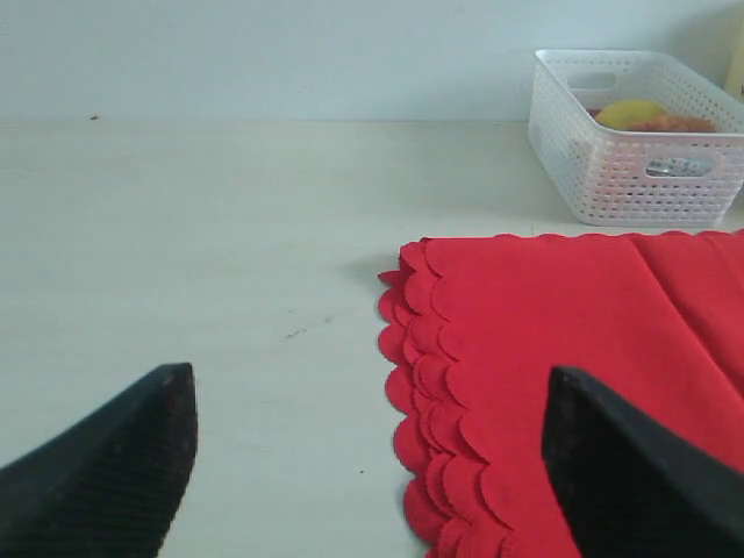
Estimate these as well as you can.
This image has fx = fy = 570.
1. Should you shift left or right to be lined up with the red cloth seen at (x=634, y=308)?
right
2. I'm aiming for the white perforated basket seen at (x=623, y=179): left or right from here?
right
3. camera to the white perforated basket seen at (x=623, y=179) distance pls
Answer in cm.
43.7
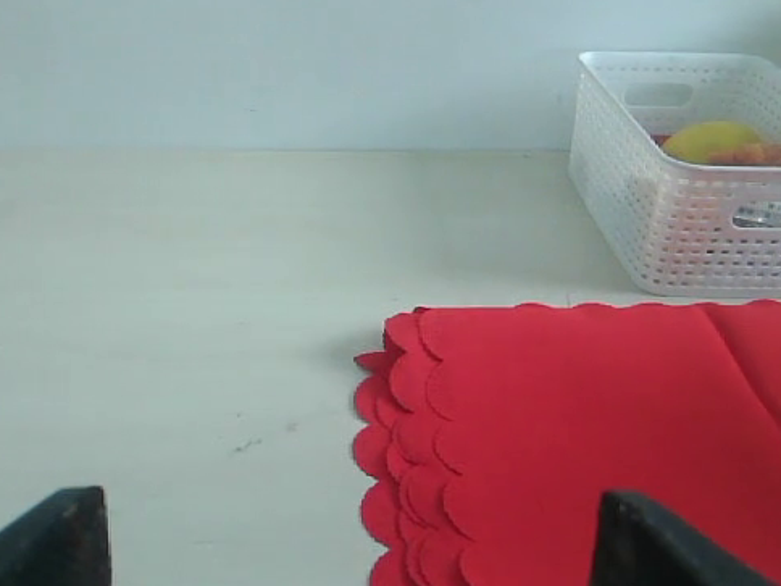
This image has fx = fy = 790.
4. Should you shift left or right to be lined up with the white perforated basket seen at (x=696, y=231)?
right
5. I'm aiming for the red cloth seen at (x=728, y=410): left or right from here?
right
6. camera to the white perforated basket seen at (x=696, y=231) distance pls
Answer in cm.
46.0
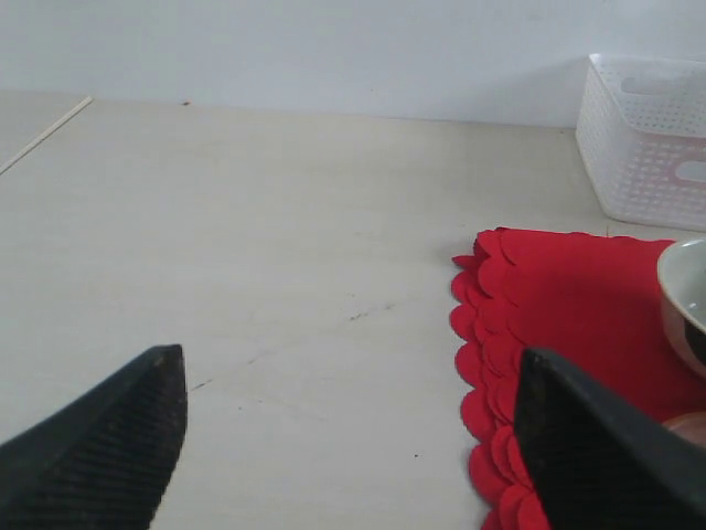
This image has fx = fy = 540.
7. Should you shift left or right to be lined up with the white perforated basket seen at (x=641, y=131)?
right
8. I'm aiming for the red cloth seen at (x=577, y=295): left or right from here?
right
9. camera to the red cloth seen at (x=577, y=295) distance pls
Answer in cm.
35.0
